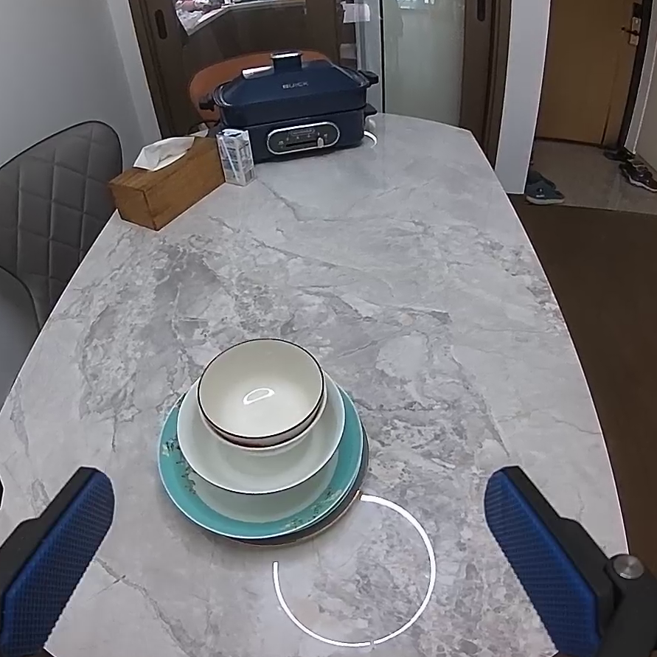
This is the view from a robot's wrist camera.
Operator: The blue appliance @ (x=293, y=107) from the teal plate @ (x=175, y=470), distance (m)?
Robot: 0.749m
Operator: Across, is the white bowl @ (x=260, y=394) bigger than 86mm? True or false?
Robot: true
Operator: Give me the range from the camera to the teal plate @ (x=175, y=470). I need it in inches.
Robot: 17.9in
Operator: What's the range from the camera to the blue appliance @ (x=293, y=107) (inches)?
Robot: 33.7in
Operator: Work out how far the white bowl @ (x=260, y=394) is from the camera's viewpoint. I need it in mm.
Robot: 433mm
